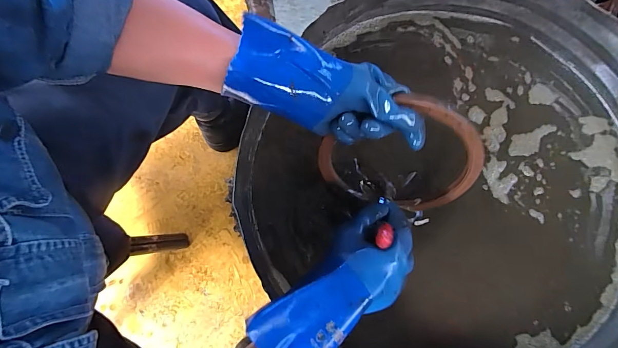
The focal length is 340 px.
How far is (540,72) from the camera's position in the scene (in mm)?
533

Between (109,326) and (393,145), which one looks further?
(393,145)

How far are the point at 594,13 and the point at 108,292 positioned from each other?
1014 millimetres

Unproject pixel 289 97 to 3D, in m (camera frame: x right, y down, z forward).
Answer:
(-0.019, -0.076, 0.341)

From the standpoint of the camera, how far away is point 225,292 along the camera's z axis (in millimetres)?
760

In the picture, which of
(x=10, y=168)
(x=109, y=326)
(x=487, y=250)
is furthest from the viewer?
(x=487, y=250)

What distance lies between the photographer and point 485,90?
0.526 meters

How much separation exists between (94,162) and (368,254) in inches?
14.00

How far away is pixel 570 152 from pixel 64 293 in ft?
2.099

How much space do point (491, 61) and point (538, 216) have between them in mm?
245

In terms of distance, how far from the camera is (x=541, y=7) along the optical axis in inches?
19.30

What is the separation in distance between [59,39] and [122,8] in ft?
0.187

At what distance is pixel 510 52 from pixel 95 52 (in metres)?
0.564

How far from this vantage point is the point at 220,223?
0.784m

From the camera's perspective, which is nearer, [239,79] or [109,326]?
[239,79]

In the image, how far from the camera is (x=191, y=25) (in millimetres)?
322

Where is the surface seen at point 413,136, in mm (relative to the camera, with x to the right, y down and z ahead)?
(110, -40, 357)

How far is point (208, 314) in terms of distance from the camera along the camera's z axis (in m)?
0.752

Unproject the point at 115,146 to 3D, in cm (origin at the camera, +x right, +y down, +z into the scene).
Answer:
(-24.1, -3.4, 42.3)

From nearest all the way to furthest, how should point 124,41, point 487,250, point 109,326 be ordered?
point 124,41 → point 109,326 → point 487,250

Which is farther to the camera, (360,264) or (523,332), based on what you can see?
(523,332)

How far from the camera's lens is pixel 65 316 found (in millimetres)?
236

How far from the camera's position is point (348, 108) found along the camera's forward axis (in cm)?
34.2
